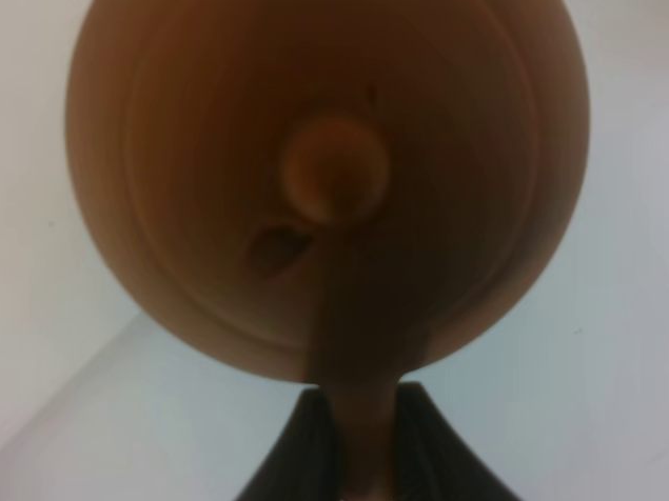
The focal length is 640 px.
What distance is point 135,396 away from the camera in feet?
1.234

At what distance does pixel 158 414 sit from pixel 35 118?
0.636 ft

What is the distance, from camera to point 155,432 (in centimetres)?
38.1

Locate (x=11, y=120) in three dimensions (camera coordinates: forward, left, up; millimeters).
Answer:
(244, 121, 49)

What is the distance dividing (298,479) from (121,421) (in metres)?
0.331

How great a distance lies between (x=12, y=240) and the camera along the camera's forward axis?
32.1 centimetres

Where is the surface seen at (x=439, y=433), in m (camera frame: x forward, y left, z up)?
(0.096, -0.016, -0.027)

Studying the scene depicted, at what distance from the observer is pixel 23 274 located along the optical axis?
0.343 metres

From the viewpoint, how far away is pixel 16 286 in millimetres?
349

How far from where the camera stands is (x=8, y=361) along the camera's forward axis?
1.254ft

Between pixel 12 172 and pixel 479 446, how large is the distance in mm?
302

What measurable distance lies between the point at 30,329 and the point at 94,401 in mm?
57

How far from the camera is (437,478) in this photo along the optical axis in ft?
0.274

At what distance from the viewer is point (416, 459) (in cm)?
8.9

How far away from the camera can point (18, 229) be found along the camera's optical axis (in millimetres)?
316

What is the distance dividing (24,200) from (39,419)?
17.0 centimetres

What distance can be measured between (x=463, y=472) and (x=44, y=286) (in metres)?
0.316

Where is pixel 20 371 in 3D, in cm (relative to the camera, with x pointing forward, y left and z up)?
(38.5, 18.6, -7.2)
